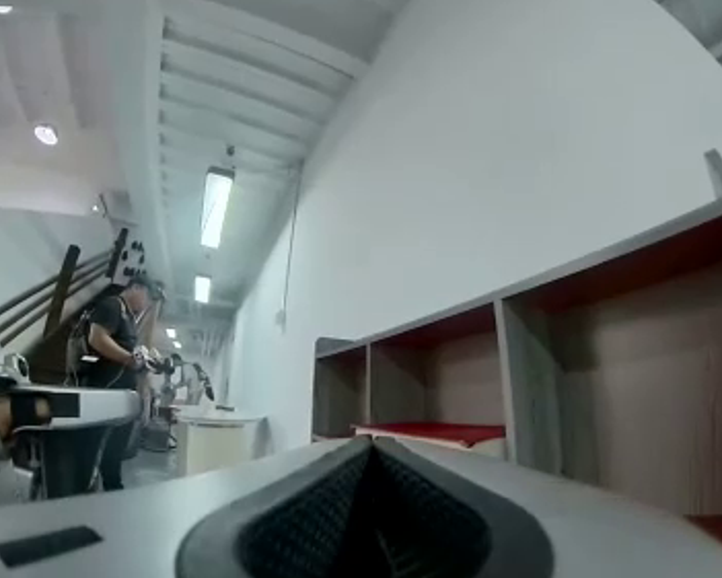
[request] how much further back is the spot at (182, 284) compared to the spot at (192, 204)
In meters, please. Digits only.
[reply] 2.35
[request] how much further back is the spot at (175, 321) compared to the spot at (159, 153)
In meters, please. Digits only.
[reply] 2.50
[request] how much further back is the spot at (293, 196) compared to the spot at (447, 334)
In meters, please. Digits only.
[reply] 1.89
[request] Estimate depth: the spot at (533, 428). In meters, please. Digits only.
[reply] 0.30
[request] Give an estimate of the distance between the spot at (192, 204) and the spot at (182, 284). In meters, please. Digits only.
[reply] 2.93
